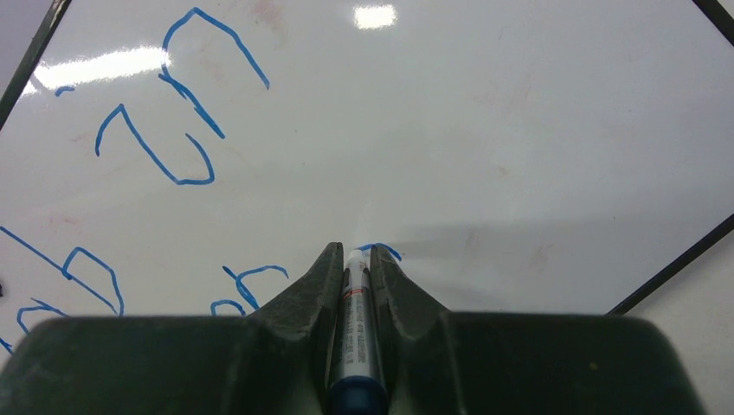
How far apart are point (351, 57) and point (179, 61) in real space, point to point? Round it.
Around 8 cm
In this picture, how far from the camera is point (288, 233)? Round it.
Around 18 cm
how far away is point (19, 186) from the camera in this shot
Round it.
Around 19 cm
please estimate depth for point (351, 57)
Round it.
Around 16 cm
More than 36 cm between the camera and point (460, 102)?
No
